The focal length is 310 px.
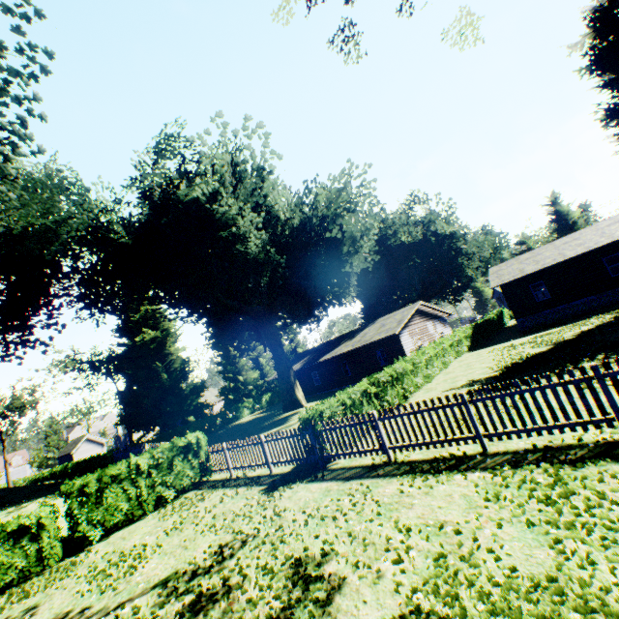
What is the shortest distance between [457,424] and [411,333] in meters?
22.6

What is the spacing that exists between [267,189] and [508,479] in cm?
2573

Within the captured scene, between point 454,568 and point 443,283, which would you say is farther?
point 443,283

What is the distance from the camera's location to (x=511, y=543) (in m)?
4.21

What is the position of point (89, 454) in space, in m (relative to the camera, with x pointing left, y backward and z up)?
(41.03, -57.72, -26.97)

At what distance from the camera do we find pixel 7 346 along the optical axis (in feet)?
79.4

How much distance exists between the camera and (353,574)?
4691 millimetres

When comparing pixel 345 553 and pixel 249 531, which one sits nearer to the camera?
pixel 345 553

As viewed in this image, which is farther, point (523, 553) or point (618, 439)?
point (618, 439)

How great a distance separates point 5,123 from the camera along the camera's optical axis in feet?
31.1

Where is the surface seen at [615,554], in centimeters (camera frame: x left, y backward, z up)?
(-344, -348, -276)

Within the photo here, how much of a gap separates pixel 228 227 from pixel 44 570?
19215mm

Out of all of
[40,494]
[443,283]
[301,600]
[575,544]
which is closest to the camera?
[575,544]

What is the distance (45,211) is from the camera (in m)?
19.3

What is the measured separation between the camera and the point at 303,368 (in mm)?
36062

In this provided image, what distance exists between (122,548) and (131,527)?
84.4 inches

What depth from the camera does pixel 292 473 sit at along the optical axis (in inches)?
416

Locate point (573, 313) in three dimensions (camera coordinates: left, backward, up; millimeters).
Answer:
(-21635, -25406, -357)

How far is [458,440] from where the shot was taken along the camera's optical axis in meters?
7.51

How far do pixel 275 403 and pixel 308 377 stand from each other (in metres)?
12.3

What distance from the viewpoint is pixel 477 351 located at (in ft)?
81.3

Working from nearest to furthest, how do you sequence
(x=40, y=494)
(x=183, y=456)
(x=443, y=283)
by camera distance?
(x=183, y=456)
(x=40, y=494)
(x=443, y=283)

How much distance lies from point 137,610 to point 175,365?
1689 inches
